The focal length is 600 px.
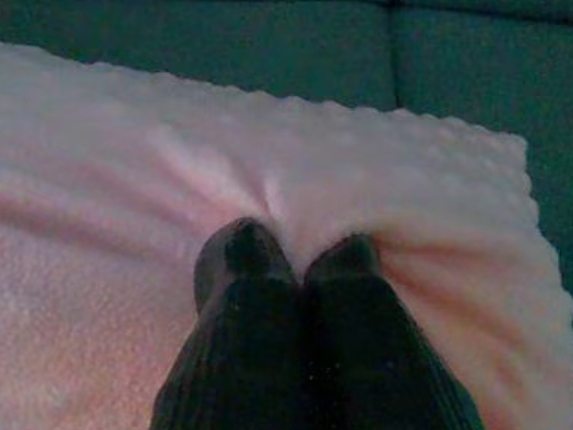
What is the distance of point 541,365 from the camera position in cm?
11.8

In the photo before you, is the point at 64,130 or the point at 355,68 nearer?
the point at 64,130

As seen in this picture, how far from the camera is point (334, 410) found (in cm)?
6.4

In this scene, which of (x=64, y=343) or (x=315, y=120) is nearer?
(x=64, y=343)

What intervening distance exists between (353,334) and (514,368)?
5.8 cm

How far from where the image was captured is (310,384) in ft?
0.219

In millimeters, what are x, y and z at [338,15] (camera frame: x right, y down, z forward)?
(36, -141, 420)

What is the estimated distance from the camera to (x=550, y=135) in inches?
14.27

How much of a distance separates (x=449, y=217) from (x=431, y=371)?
0.206ft

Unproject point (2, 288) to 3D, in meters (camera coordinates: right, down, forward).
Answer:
(-0.052, 0.013, 0.104)

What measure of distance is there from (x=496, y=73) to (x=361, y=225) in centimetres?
32.7

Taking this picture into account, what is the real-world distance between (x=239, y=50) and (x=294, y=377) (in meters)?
0.341

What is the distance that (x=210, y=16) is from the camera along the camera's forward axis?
39.7 centimetres

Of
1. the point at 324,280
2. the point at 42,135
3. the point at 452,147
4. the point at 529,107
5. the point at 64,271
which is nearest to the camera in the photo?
the point at 324,280

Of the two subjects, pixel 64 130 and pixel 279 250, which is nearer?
pixel 279 250

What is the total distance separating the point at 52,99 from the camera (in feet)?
0.483

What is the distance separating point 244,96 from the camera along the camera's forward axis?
6.29 inches

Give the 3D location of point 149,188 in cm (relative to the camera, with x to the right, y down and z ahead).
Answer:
(-2.8, -0.6, 12.1)

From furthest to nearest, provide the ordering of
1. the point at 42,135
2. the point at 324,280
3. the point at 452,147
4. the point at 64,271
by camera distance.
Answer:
the point at 452,147 → the point at 42,135 → the point at 64,271 → the point at 324,280

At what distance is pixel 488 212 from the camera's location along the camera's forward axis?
13.7cm

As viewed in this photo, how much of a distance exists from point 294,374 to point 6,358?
5.9 centimetres

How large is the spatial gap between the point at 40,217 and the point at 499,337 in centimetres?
9.3

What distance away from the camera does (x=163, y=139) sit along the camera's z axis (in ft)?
0.428
